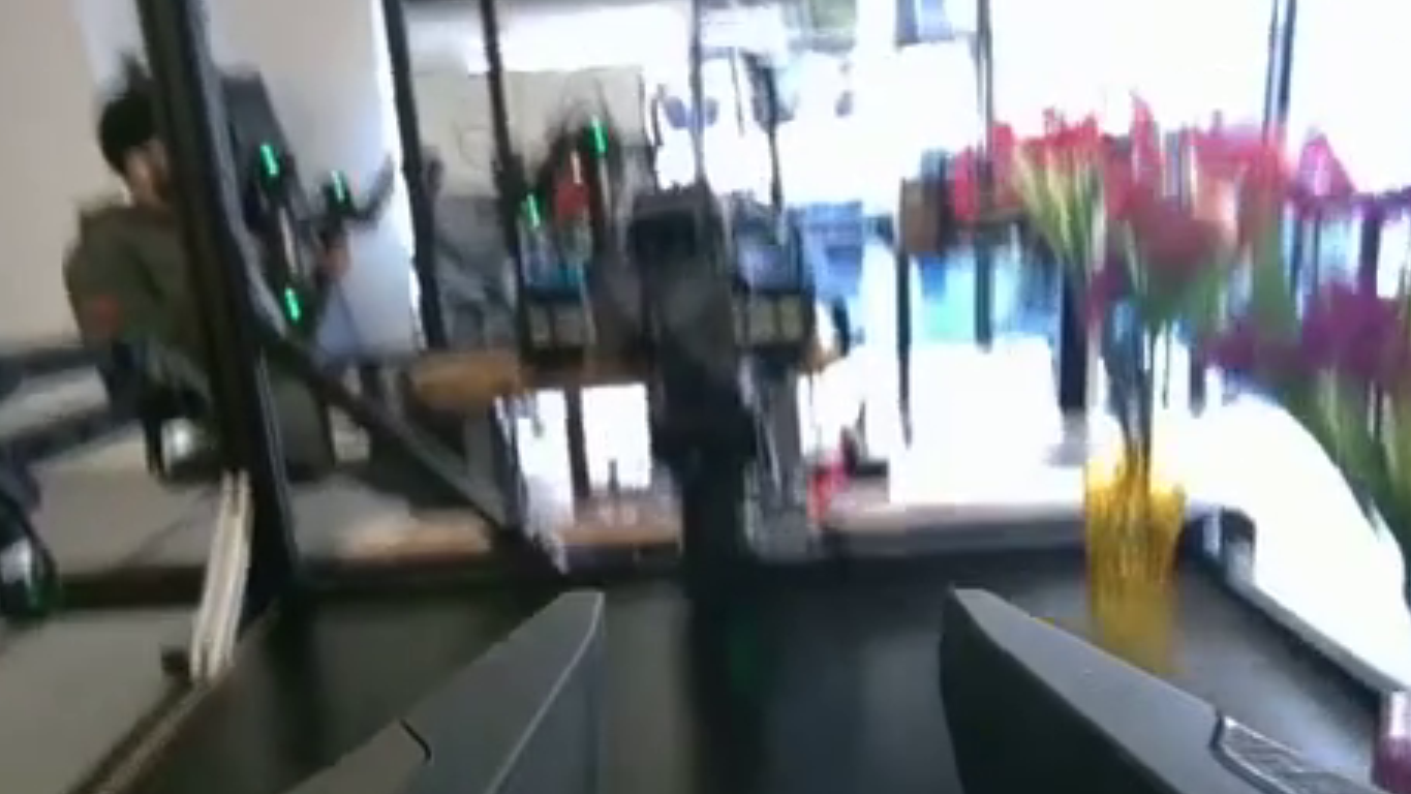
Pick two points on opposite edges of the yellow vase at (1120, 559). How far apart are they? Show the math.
Physical span ≈ 5.8 cm
Edge pixels: (1090, 559), (1173, 559)
Span in pixels = 1173 - 1090 = 83 px
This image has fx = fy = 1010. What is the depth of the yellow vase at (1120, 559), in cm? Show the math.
Distance = focal length · physical span / span in pixels = 1010 · 5.8 / 83 = 70.6 cm
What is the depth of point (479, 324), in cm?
200.1
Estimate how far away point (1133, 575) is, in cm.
74.2
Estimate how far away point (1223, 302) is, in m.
0.416
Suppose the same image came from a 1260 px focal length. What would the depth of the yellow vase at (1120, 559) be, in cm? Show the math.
Distance = focal length · physical span / span in pixels = 1260 · 5.8 / 83 = 88.0 cm
